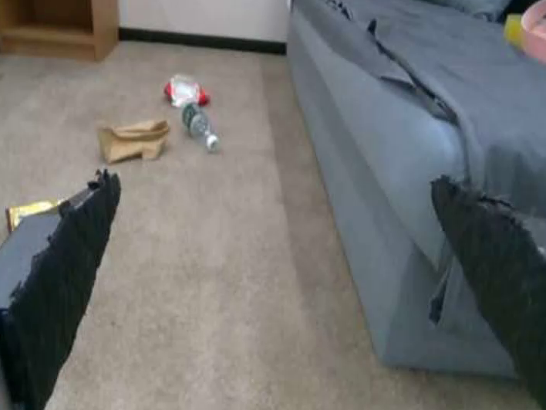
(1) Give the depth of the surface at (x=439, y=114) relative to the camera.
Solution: Around 45.8cm.
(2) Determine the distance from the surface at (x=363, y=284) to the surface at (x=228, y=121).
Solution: Around 69.2cm.
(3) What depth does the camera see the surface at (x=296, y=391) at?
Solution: Around 53.9cm.
